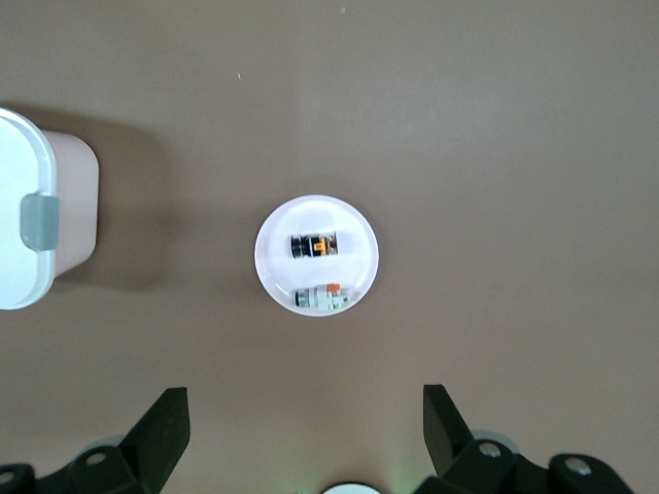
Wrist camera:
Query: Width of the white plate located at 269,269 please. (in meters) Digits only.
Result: 0.19
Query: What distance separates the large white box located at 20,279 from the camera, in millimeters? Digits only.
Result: 465
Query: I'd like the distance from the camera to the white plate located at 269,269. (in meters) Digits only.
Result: 0.61
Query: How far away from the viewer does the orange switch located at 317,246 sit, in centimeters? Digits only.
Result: 57
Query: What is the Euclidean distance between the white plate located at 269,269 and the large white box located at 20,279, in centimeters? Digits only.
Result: 31
